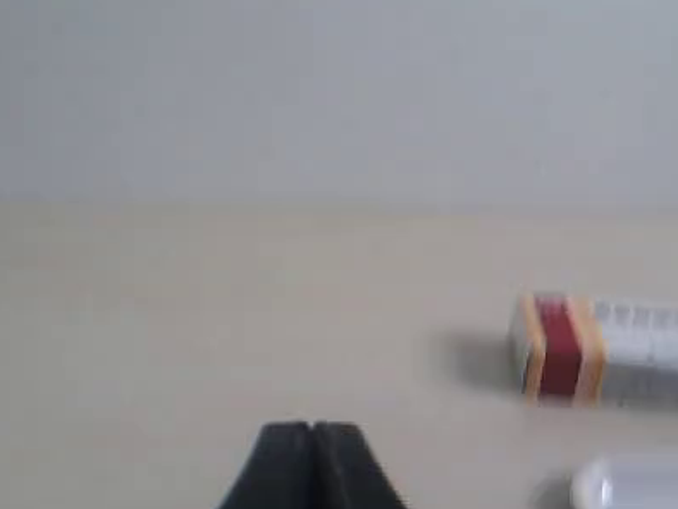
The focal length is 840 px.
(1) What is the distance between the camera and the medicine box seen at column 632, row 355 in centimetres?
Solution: Estimated at 47.7 cm.
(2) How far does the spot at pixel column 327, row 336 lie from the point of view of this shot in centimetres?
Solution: I'd estimate 53.0 cm.
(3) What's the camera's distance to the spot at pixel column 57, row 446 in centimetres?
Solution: I'd estimate 42.3 cm.
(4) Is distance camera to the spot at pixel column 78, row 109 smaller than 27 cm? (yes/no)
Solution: No
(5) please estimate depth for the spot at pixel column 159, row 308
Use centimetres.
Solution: I'd estimate 54.7 cm.
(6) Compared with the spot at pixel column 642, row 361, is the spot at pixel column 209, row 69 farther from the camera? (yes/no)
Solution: Yes
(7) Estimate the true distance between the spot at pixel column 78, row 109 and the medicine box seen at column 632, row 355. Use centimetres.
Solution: 43.2 cm
